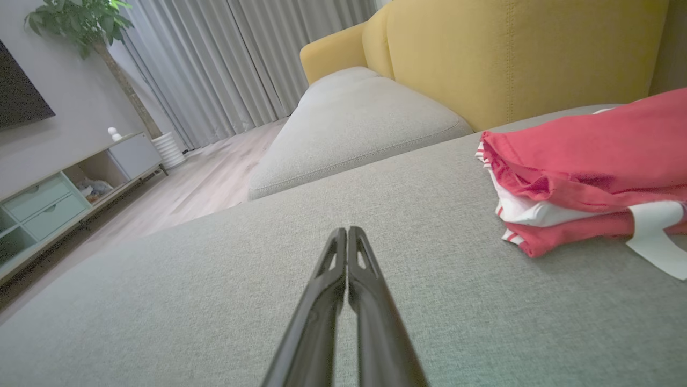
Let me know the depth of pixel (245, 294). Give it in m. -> Approximately 0.24 meters.
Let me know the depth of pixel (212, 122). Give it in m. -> Approximately 3.60 meters.
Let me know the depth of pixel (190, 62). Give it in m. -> Approximately 3.22 meters.
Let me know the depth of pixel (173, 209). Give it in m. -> Approximately 1.80 meters.
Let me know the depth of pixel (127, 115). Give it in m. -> Approximately 2.84 meters.
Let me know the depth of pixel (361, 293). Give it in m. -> Approximately 0.07 meters.
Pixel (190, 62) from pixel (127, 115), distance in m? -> Approximately 1.00 meters.
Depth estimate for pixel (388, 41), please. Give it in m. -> Approximately 1.35 meters.
